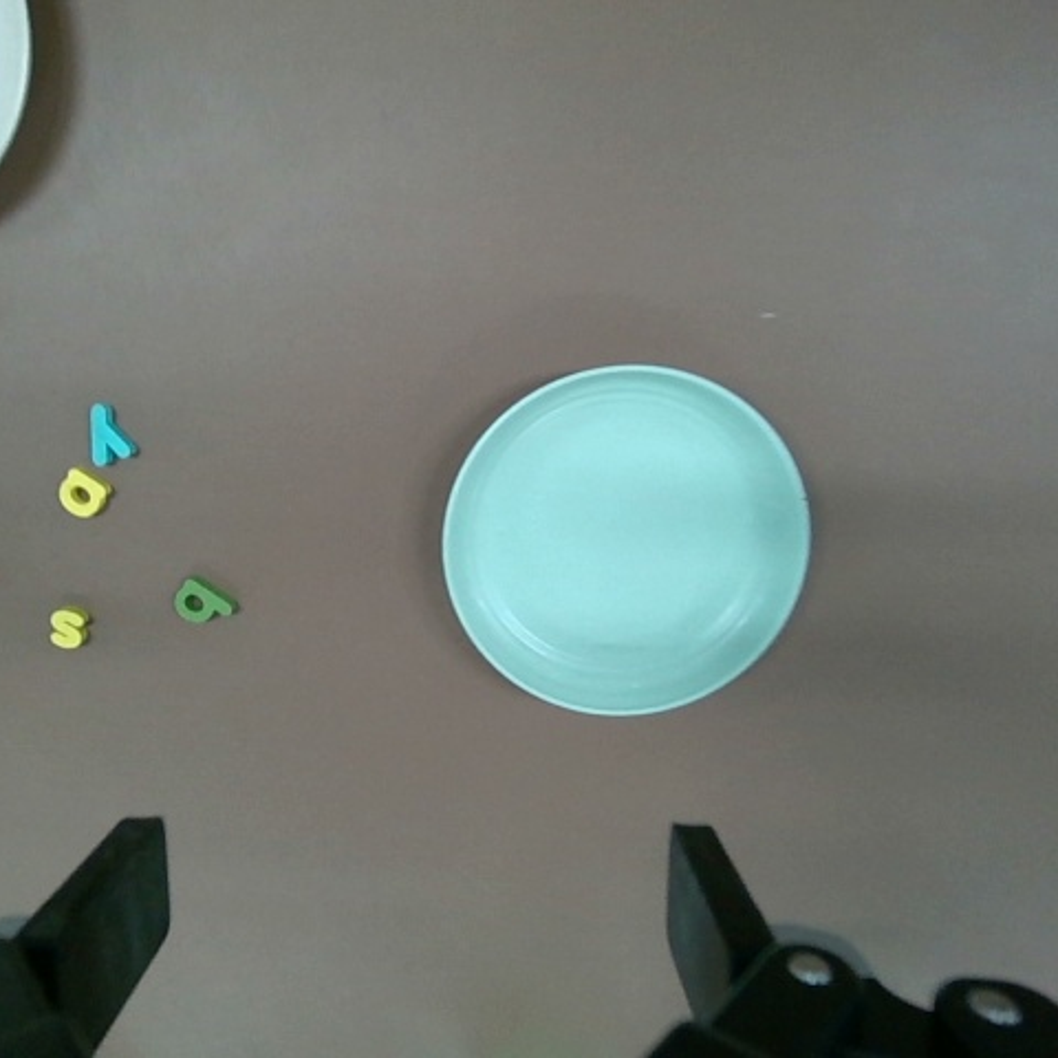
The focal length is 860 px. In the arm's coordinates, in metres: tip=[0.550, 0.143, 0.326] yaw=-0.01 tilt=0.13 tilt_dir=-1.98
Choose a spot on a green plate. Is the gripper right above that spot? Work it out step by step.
Green plate: pixel (624, 538)
Spot straight below the gripper: (486, 505)
Error right in the image ≈ 0.078 m
Error up in the image ≈ -0.021 m
Image right, in the arm's axes = (cos(yaw), sin(yaw)) = (cos(-0.01), sin(-0.01)) = (1.000, -0.010)
Image up, in the arm's axes = (-sin(yaw), cos(yaw)) = (0.010, 1.000)
Move = error right * image right + error up * image up = 0.078 * (1.000, -0.010) + (-0.021) * (0.010, 1.000) = (0.078, -0.022) m
Goal = tip + move = (0.550, 0.143) + (0.078, -0.022) = (0.628, 0.121) m
Distance to move = sqrt(0.078^2 + (-0.022)^2) = 0.081 m
Lined up (within 0.02 m)? 0.081 >= 0.02, so no
